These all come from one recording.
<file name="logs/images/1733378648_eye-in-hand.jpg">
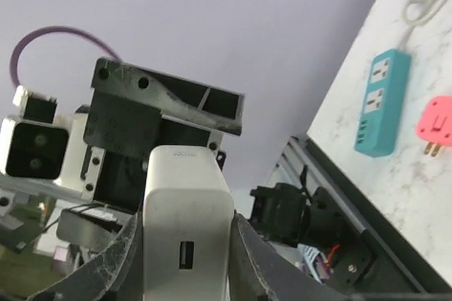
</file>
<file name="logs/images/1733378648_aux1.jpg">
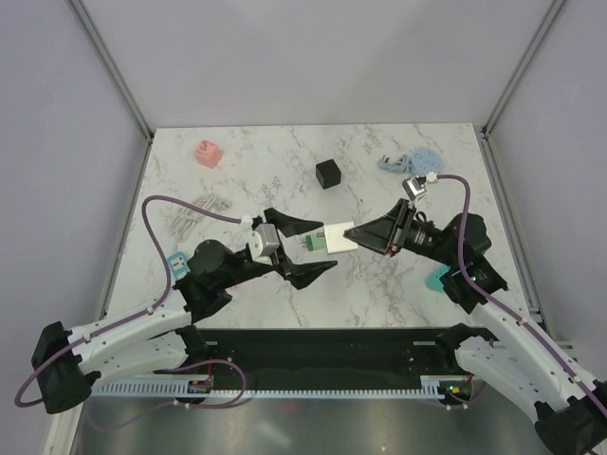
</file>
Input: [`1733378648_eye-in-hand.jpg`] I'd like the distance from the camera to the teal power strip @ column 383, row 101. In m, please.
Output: 0.538 m
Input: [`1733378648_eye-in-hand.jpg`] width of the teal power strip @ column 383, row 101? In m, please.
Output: 0.057 m
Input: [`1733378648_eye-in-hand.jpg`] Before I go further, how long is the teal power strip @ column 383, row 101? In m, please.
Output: 0.164 m
